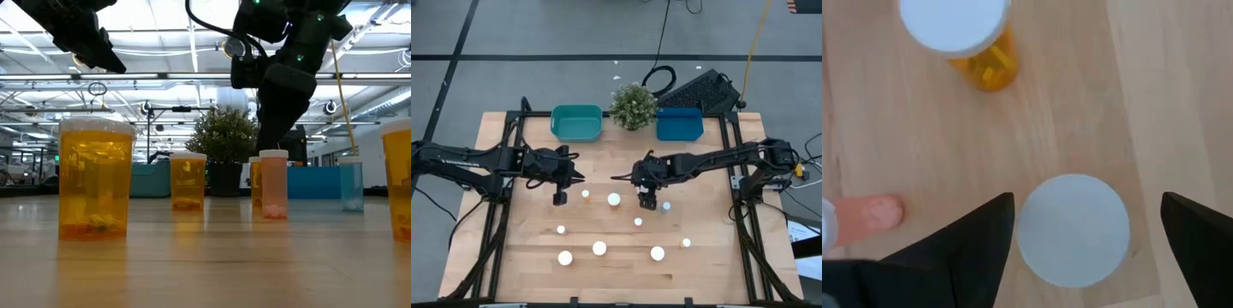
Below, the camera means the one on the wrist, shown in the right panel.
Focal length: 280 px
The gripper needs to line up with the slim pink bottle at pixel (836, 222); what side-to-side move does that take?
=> Left: 10.7 cm
